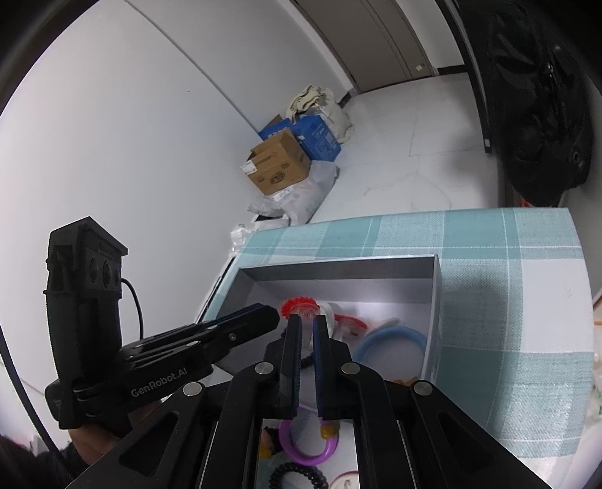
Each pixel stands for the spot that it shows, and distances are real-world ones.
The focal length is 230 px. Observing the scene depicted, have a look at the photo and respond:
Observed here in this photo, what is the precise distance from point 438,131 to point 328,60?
1534mm

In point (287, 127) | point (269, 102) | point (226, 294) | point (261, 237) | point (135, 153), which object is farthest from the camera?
point (269, 102)

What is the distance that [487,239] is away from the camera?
0.15 meters

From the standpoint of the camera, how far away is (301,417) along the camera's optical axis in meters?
0.15

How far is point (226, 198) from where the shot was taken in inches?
43.70

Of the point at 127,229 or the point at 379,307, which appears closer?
the point at 379,307

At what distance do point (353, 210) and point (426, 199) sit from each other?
0.31m

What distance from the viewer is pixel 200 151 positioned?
99.1 cm

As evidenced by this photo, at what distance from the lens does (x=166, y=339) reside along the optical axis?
5.77 inches

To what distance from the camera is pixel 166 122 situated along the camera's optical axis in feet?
2.77

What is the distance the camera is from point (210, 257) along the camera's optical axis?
105.2cm

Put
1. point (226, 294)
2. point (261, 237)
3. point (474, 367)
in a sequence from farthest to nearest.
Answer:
point (261, 237)
point (226, 294)
point (474, 367)

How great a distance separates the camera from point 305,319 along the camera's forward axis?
4.87 inches

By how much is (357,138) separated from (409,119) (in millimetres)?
365

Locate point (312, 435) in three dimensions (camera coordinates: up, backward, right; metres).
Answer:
(-0.148, -0.137, 0.008)

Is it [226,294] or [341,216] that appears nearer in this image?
[226,294]

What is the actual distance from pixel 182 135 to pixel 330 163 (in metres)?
0.76

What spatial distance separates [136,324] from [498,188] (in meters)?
1.49

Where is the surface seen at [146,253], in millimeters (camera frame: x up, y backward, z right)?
(-26, -826, -644)

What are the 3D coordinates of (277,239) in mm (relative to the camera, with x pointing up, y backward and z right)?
(7, -335, -33)

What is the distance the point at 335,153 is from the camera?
1.31 meters

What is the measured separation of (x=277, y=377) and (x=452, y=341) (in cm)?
12.9

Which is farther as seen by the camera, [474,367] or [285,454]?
[285,454]
